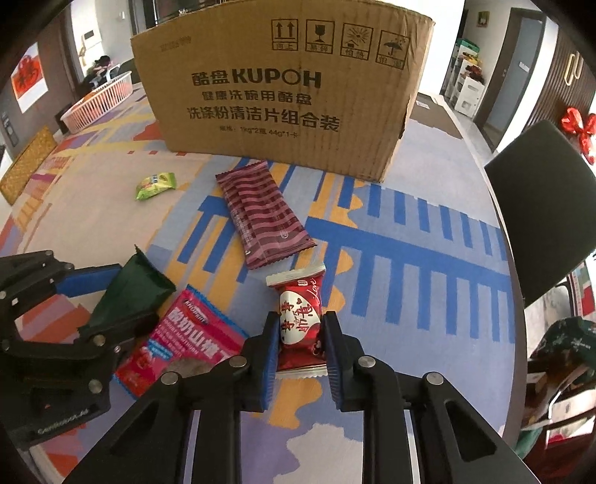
Question: Which is farther out, the spot at <313, 411> or the spot at <437, 277>?
Answer: spot at <437, 277>

Question: Would you say the spot at <356, 241> sits under 70 mm away from the camera? (yes/no)
Answer: no

Question: Which object has the greater depth, the spot at <433, 288> or the spot at <115, 159>?
Answer: spot at <115, 159>

